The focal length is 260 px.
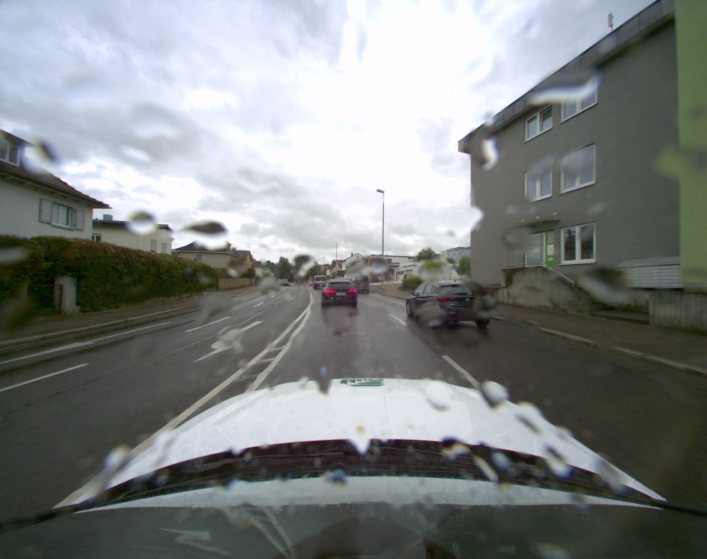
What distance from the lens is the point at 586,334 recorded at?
6215 millimetres

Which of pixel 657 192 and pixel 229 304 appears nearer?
pixel 657 192

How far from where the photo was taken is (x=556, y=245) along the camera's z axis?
1219 centimetres

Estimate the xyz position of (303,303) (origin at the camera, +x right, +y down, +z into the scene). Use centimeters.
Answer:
(-316, 148, 1535)

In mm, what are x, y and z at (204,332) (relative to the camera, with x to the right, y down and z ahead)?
(-4367, 1535, 7482)

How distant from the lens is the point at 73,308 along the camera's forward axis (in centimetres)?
1031

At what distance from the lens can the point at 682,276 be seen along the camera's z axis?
675 cm

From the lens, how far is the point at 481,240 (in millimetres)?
16326

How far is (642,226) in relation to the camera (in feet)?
31.1

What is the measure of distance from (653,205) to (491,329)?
796 cm

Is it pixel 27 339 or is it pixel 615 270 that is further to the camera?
pixel 615 270

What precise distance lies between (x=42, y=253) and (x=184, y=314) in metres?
4.67

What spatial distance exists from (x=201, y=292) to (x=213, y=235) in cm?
3577

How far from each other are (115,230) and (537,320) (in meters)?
39.2

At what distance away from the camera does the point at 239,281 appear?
113 feet

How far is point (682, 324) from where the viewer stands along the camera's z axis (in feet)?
21.5

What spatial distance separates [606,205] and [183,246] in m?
56.4

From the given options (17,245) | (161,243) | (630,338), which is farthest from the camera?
(161,243)

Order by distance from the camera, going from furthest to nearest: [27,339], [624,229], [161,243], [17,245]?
1. [161,243]
2. [624,229]
3. [17,245]
4. [27,339]

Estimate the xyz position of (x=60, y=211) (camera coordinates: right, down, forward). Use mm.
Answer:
(-17854, -3896, 15836)

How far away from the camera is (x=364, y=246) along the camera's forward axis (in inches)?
1075

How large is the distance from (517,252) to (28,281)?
20140 millimetres

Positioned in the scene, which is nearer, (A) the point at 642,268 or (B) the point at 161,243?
(A) the point at 642,268
